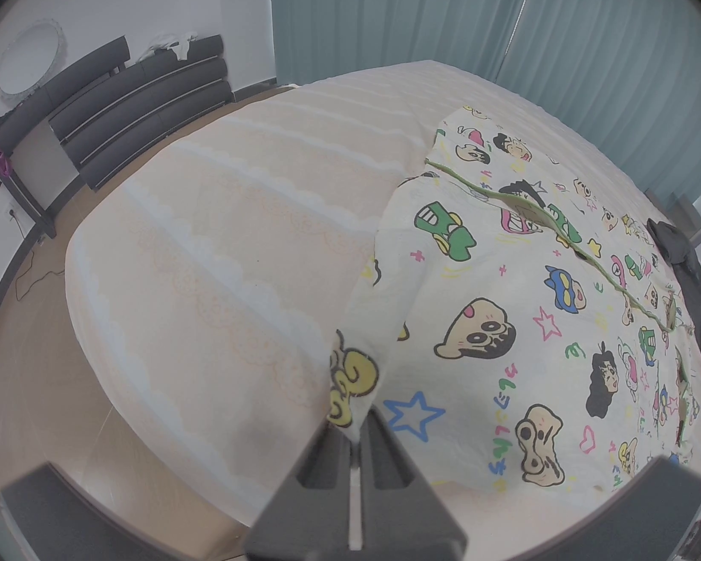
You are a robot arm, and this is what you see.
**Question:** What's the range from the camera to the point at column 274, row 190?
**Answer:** ~16.1cm.

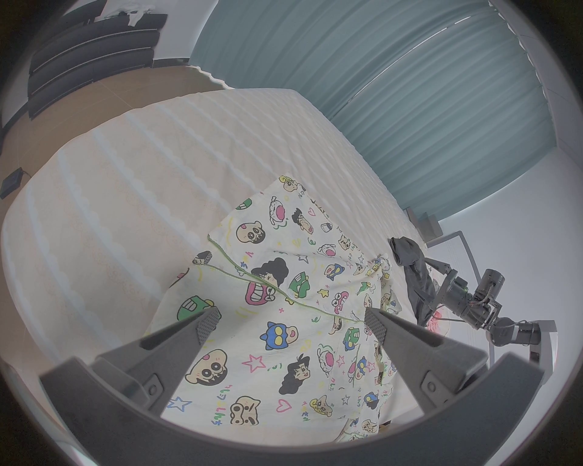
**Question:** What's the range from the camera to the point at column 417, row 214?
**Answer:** ~163.8cm.

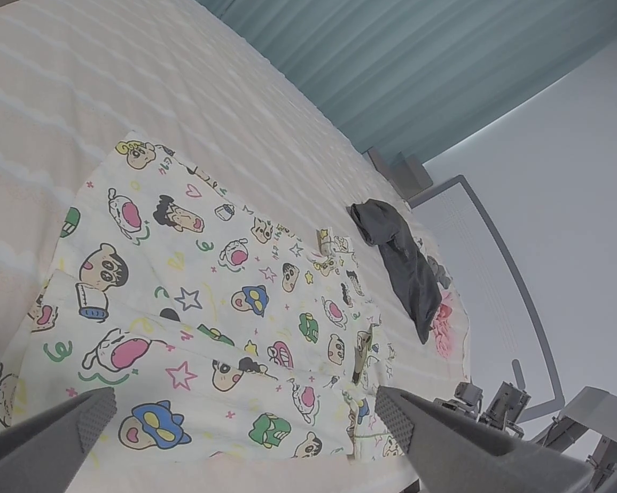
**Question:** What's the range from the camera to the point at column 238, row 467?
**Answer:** ~20.4cm.

